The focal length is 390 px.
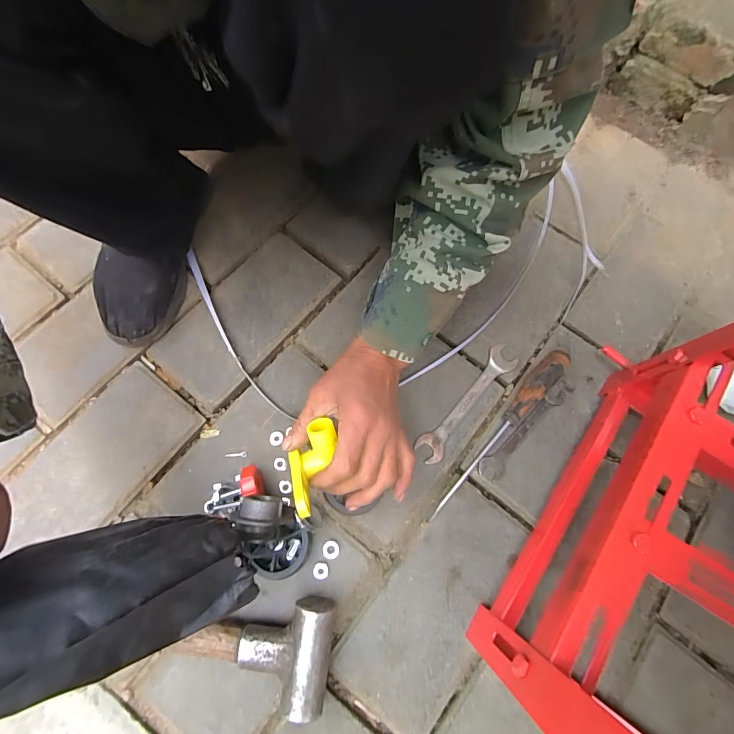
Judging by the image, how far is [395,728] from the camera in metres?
0.373

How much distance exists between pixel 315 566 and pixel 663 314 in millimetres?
551

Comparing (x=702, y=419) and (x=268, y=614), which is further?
(x=268, y=614)

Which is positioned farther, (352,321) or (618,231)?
(618,231)

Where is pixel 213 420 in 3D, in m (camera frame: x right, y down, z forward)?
(-0.182, 0.064, 0.460)

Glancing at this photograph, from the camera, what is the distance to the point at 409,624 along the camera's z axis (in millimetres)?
398

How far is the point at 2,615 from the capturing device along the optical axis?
21.4cm

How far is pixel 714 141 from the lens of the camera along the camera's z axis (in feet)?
2.032

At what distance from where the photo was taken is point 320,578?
1.318 ft

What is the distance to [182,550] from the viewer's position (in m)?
0.271

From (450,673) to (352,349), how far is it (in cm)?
33.7

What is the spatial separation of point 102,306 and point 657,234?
77.6 centimetres

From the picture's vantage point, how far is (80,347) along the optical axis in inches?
18.89

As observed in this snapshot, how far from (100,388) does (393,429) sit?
0.360 metres

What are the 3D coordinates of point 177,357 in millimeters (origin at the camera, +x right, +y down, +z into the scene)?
(-230, -12, 470)

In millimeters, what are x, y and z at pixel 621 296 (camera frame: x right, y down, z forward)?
(351, -97, 533)

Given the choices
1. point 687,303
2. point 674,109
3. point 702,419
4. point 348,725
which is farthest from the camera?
point 674,109

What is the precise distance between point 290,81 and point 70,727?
56.6 centimetres

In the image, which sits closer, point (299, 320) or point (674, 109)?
point (299, 320)

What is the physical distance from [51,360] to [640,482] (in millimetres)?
639

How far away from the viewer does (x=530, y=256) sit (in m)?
0.537

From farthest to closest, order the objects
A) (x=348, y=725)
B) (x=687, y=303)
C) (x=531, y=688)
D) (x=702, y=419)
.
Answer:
(x=687, y=303)
(x=348, y=725)
(x=702, y=419)
(x=531, y=688)

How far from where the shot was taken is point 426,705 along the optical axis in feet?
1.242
